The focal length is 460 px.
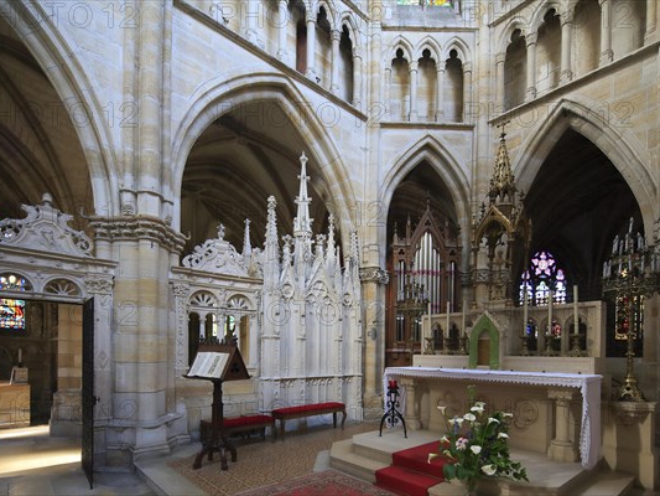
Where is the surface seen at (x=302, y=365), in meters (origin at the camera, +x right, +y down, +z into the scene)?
(-0.56, 2.42, 9.51)

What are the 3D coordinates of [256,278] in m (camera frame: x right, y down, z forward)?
(-1.44, 0.60, 9.14)

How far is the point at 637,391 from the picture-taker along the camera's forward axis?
18.7 ft

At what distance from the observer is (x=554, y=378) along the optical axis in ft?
17.6

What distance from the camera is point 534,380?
5566 mm

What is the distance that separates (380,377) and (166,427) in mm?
6177

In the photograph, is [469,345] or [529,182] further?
[529,182]

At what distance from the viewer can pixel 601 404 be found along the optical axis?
582 centimetres

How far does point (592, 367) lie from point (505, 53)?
1026cm

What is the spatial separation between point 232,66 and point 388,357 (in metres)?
8.33

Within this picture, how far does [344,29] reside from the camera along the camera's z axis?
1273 cm

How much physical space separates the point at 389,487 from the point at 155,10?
794 cm

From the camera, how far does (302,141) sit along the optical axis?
1219cm

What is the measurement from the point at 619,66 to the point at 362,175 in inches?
253

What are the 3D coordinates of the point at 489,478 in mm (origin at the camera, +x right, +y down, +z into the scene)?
(1729, 2484, 4946)

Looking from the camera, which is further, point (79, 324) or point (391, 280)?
point (391, 280)

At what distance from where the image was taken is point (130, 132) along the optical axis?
728 centimetres

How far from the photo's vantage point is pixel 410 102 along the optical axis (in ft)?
43.7

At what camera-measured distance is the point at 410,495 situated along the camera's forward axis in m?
5.39

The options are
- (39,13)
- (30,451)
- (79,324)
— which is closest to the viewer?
(39,13)

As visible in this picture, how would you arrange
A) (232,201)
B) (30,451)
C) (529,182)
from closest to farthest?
(30,451)
(529,182)
(232,201)

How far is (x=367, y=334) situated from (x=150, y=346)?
6.10 meters
